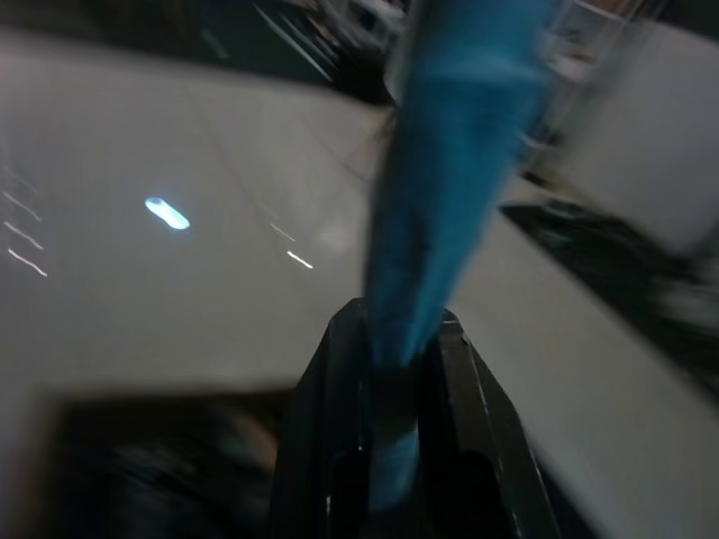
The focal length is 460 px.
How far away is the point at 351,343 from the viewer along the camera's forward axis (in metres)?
0.081

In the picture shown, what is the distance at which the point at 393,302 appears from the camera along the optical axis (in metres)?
0.072

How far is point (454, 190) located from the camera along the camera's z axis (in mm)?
62

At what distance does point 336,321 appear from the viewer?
0.282ft

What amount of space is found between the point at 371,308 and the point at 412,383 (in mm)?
16

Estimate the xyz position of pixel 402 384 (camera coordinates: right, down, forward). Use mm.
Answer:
(8, 21, 80)

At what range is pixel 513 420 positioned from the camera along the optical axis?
7.0 centimetres

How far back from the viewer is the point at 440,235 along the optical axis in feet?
0.208

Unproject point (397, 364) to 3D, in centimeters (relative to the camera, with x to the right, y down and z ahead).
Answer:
(0.6, 1.6, 7.7)

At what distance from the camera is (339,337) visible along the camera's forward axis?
0.268 ft

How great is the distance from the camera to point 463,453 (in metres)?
0.064

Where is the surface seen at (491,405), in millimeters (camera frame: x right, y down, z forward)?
(20, 21, 70)

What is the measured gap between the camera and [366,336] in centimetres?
8.0

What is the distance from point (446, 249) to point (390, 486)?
5.5cm

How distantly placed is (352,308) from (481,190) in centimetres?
3.8
